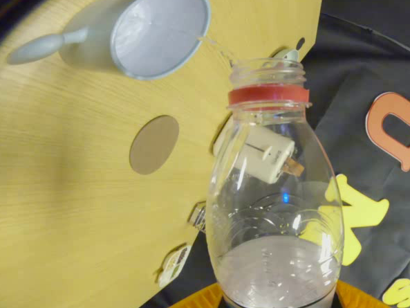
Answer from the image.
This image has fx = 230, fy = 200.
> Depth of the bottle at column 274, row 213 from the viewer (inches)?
3.1
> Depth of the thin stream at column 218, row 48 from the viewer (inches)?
14.6
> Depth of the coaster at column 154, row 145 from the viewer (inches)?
15.3
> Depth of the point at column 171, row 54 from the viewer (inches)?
7.5
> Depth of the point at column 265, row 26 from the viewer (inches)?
17.0
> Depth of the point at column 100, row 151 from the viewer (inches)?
11.3
